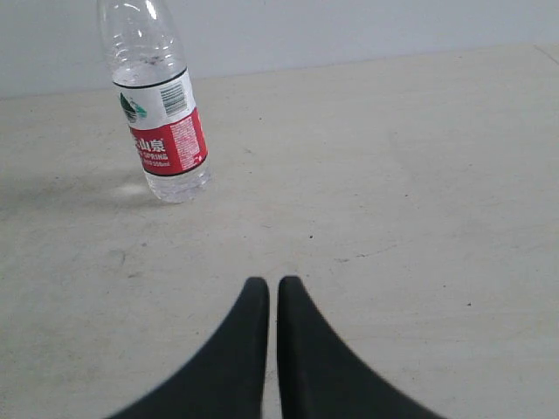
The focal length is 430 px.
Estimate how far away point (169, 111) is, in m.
0.370
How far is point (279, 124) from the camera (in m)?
0.525
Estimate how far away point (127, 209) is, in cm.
42.7
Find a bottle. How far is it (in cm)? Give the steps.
Pixel: (144, 52)
Endpoints: (121, 107), (190, 84)
Size in pixels = sqrt((190 - 121)^2 + (107 - 84)^2) = 73 px
True size: about 6.2 cm
Depth = focal length * true size / size in pixels = 430 * 6.2 / 73 = 36.5 cm
